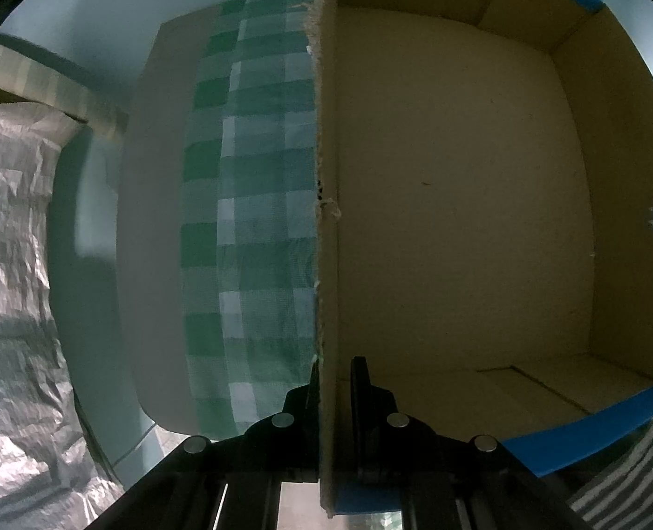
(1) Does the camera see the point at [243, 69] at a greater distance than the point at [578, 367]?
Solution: yes
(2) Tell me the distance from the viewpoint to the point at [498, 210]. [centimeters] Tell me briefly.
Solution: Maybe 16.1 cm.
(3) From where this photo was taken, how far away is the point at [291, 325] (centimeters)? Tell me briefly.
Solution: Roughly 17.0 cm from the viewpoint.
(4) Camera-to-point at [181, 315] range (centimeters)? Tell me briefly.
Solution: It's about 17.1 cm away.
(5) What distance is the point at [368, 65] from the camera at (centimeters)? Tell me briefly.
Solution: Depth: 16.3 cm.
